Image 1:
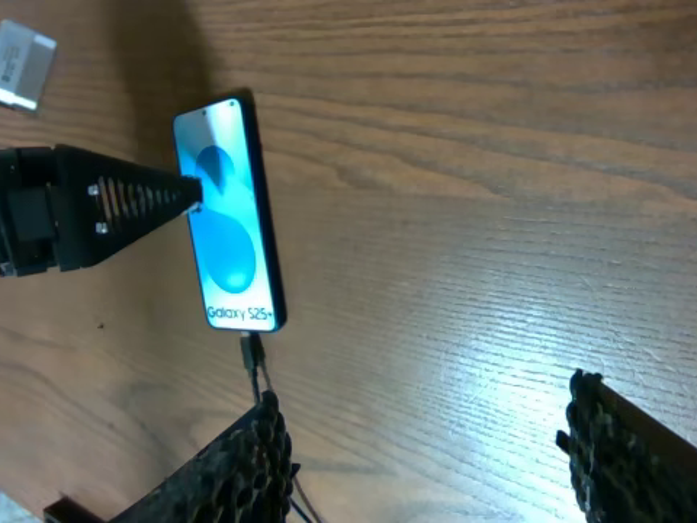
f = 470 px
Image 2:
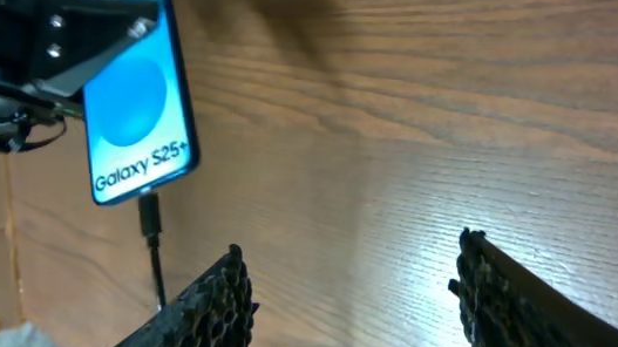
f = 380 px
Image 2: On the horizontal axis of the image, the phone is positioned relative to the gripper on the left.
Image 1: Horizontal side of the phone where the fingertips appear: right
